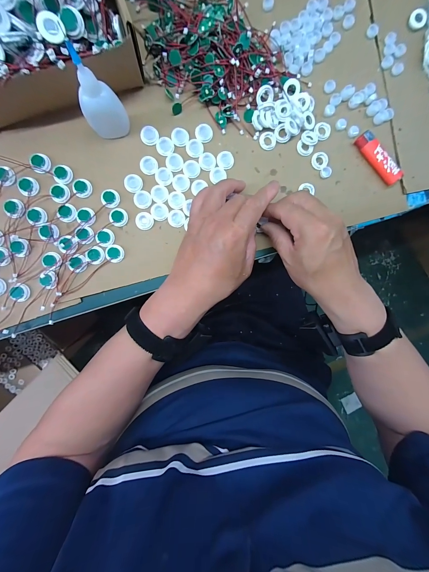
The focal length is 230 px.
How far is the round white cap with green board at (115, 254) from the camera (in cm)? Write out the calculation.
Edge pixels: (105, 253), (124, 253)
Real size ≈ 2.5 cm
Size in pixels = 124 − 105 = 19 px
Depth = focal length × real size / size in pixels = 230 × 2.5 / 19 = 30.3 cm
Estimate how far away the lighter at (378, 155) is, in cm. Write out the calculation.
Edge pixels: (360, 135), (396, 182)
Real size ≈ 8.4 cm
Size in pixels = √((396 − 360)² + (182 − 135)²) = 59 px
Depth = focal length × real size / size in pixels = 230 × 8.4 / 59 = 32.7 cm
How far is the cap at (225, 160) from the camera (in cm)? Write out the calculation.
Edge pixels: (225, 150), (225, 170)
Real size ≈ 2.6 cm
Size in pixels = 170 − 150 = 20 px
Depth = focal length × real size / size in pixels = 230 × 2.6 / 20 = 29.9 cm
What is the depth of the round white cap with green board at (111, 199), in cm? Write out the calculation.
Edge pixels: (100, 198), (120, 198)
Real size ≈ 2.5 cm
Size in pixels = 120 − 100 = 20 px
Depth = focal length × real size / size in pixels = 230 × 2.5 / 20 = 28.8 cm
